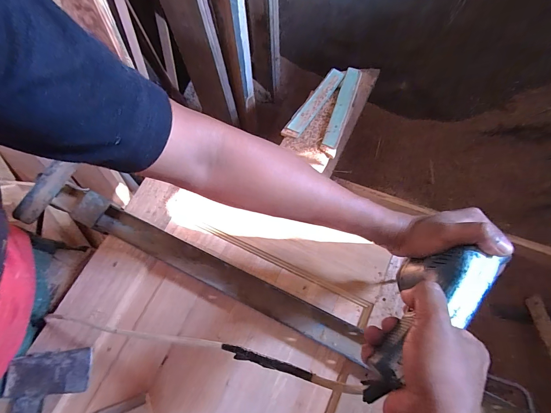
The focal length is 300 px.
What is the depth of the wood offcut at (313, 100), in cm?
78.3
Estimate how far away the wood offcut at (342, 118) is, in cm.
79.1
